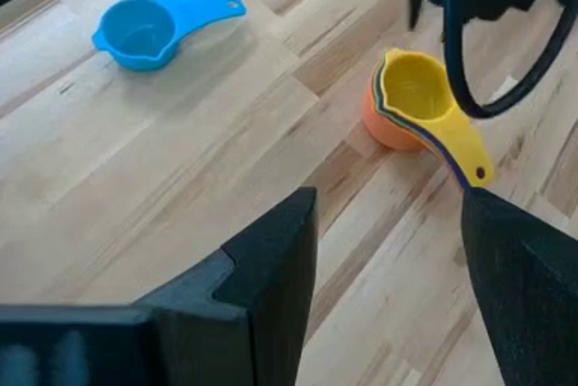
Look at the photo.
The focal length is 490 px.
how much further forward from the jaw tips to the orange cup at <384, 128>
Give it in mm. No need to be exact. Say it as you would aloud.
Three hundred twenty-three millimetres.
